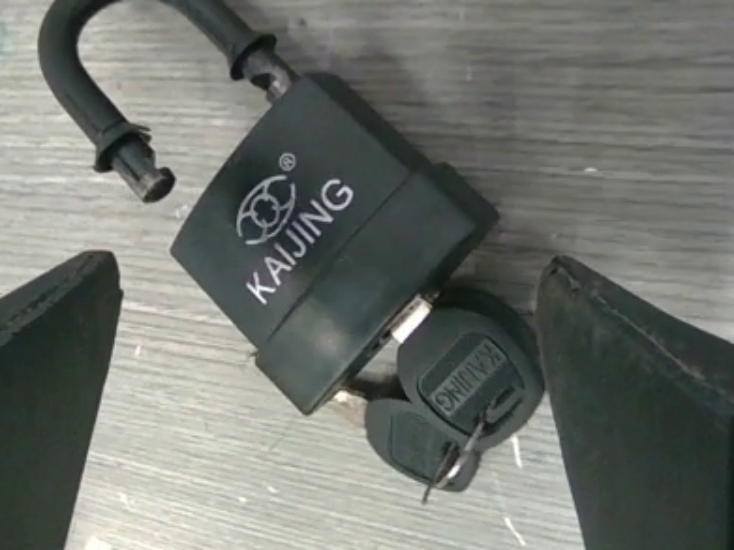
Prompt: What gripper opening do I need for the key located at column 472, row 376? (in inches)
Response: Just about 1.1 inches.

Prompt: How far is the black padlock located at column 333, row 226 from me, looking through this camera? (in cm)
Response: Looks like 15.7 centimeters.

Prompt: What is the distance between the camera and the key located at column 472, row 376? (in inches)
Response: Roughly 6.2 inches.

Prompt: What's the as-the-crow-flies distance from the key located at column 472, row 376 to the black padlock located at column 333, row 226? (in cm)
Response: Roughly 4.0 centimeters.

